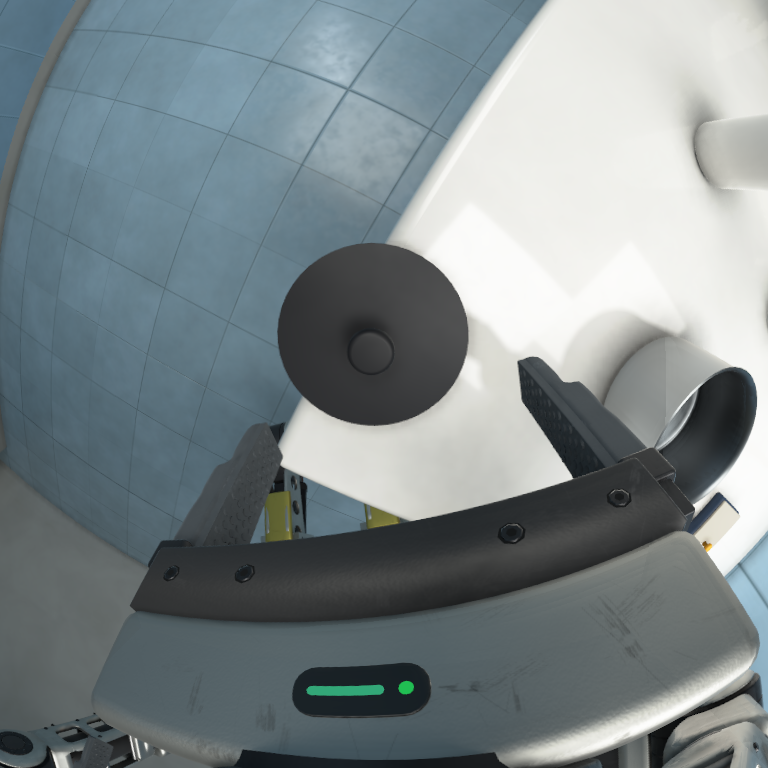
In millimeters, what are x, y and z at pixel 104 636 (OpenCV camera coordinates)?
(-1668, 1507, 1294)

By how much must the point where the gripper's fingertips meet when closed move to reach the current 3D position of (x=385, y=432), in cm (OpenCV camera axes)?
(-0.2, 3.4, 18.6)

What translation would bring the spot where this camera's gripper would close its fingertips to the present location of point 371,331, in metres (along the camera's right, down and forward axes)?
(-0.013, -0.050, 0.107)

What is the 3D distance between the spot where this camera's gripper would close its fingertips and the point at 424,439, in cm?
19.7

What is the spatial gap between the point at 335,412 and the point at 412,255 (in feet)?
0.496

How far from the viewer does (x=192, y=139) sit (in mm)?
914

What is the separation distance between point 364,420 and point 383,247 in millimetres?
152

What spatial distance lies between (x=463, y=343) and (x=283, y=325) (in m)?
0.150

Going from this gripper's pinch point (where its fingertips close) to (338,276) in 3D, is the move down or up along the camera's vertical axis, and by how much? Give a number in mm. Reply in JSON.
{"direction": "up", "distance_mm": 95}

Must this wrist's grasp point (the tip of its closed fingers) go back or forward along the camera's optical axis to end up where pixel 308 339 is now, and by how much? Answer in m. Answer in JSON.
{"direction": "forward", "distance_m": 0.137}

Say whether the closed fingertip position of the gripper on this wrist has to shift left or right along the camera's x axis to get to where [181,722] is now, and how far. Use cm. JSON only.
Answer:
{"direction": "left", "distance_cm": 3.4}

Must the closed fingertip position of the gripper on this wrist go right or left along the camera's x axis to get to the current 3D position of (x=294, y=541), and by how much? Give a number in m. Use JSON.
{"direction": "left", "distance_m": 0.022}

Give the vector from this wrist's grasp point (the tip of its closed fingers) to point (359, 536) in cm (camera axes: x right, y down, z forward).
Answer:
(-0.8, 1.7, -8.9)

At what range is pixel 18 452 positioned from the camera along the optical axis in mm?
1525

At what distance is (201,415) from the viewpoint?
136.0cm

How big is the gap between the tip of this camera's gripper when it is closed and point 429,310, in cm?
14.9

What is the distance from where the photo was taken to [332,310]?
0.279 m

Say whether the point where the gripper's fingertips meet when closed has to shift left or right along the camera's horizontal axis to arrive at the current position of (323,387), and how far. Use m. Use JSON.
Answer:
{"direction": "left", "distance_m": 0.056}

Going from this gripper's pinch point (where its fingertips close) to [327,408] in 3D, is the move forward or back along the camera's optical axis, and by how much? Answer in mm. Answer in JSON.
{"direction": "forward", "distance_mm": 166}

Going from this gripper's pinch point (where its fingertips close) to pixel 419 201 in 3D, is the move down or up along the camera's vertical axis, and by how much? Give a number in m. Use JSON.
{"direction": "up", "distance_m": 0.155}
